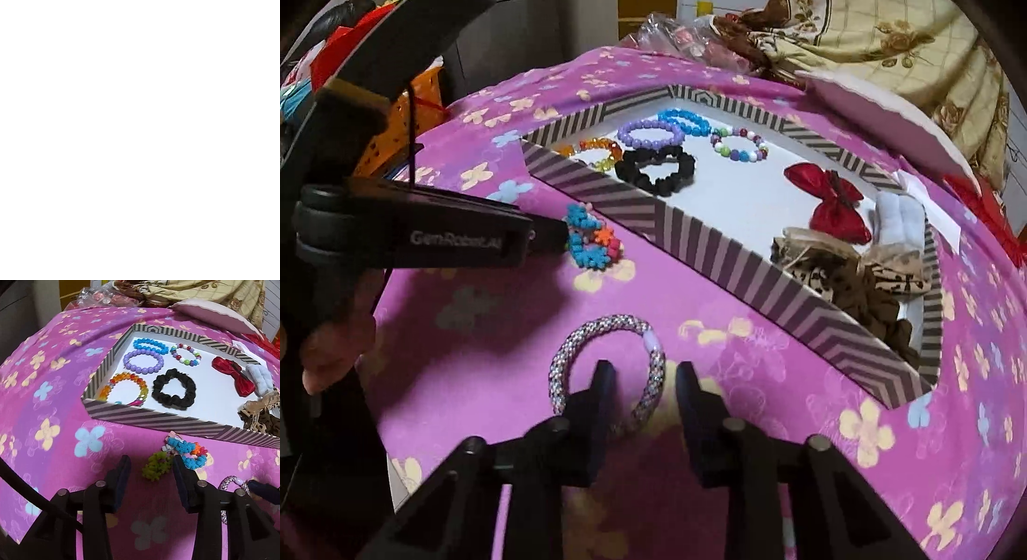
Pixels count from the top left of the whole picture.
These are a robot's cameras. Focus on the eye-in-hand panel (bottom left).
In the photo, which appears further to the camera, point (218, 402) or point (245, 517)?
point (218, 402)

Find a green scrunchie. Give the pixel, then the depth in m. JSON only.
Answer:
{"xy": [156, 466], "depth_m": 0.122}

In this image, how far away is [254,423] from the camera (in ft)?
0.451

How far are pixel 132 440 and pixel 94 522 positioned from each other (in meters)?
0.099

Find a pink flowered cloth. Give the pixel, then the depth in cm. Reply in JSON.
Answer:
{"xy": [44, 387], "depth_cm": 18.0}

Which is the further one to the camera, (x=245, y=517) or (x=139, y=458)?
(x=139, y=458)

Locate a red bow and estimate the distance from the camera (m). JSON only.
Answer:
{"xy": [234, 374], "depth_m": 0.206}

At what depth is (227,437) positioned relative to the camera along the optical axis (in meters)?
0.129

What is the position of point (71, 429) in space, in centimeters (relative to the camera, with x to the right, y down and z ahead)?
(-8.3, 1.0, 14.5)

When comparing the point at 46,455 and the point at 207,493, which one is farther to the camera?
the point at 46,455

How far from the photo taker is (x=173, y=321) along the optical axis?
1.191 ft

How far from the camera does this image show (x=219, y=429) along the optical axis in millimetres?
118

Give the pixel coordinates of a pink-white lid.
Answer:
(212, 312)

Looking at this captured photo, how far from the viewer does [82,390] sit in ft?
0.580

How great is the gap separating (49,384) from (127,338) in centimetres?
16.6

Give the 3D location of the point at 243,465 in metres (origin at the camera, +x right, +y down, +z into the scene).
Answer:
(0.132, 0.059, 0.125)

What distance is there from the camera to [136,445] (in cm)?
13.9

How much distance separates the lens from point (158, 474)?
11.9cm

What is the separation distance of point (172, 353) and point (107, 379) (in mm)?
140

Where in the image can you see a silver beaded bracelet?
[238, 482]

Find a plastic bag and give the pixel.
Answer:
(96,295)

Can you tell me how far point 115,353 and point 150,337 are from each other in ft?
0.416

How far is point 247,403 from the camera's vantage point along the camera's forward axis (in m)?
0.153
